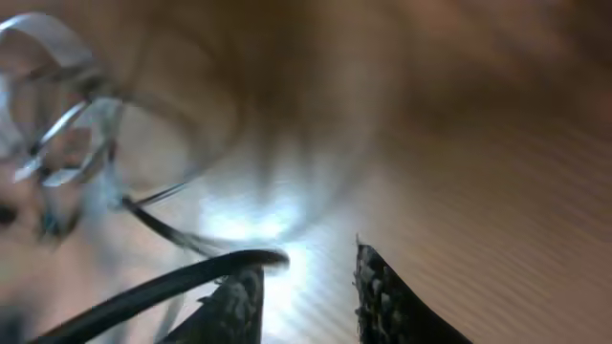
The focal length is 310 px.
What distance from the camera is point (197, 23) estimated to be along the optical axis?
169 mm

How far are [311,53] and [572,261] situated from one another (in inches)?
6.32

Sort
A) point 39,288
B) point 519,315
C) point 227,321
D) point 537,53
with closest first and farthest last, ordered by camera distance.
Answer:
point 227,321 < point 537,53 < point 519,315 < point 39,288

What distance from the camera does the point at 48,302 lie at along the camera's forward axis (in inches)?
9.59

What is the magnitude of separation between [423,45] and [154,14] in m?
0.147

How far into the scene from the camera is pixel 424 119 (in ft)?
0.491

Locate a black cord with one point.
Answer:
(182, 280)

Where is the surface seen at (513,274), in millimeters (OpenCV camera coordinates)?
(104, 52, 153)

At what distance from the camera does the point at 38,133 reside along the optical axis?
0.213m

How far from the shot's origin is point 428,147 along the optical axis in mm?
152

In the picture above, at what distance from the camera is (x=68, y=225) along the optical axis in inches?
8.74

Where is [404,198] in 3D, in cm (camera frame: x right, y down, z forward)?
(5.2, 1.4, 15.9)

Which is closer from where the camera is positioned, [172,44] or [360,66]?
[360,66]

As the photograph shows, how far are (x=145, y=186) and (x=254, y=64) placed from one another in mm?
106

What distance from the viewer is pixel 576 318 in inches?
5.89

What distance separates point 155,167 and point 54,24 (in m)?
0.110

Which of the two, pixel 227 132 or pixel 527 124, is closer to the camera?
pixel 527 124

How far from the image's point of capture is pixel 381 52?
14.9cm
